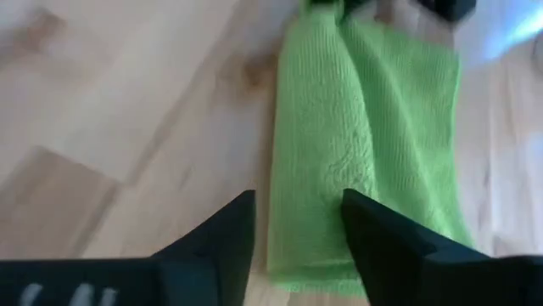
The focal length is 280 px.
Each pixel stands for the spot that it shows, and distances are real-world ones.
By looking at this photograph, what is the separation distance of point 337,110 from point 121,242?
11.2cm

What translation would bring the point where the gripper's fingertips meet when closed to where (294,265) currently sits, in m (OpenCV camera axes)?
(-0.003, 0.025, -0.003)

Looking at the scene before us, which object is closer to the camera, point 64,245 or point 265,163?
point 64,245

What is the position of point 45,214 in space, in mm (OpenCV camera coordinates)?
(-93, 24, 110)

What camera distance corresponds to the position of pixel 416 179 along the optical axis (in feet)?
0.499

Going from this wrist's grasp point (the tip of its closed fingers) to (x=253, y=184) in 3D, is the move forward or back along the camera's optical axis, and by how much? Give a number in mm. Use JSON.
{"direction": "forward", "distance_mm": 38}

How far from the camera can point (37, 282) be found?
0.117ft

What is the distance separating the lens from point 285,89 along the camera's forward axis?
145 millimetres

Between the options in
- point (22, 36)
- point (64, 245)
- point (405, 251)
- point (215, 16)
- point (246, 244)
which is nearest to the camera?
point (405, 251)

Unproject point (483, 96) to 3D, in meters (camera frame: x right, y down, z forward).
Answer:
(0.204, -0.057, 0.268)

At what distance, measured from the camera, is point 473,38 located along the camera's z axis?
0.284m

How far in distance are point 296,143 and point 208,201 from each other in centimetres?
5.2

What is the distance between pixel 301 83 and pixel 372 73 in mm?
61

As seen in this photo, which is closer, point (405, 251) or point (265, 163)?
point (405, 251)

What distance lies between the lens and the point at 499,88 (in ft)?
0.938

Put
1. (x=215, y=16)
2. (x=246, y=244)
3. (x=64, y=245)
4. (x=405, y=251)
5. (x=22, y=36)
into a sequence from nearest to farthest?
(x=405, y=251) → (x=246, y=244) → (x=64, y=245) → (x=22, y=36) → (x=215, y=16)

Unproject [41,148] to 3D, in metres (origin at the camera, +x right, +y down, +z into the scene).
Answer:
(-0.102, -0.003, 0.118)

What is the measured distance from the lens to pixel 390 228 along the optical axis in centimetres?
7.2

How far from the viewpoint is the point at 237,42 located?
0.591 ft

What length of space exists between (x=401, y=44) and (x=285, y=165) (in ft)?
0.481

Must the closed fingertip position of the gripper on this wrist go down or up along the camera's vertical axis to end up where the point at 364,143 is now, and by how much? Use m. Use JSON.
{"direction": "up", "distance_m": 0.024}

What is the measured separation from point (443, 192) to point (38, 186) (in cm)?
21.6

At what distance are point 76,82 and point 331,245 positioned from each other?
141 mm

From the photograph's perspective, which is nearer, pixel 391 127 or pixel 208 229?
pixel 208 229

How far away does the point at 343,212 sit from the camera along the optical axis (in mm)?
103

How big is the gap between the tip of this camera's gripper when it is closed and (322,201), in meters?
0.009

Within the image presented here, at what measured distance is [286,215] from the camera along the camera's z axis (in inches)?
4.54
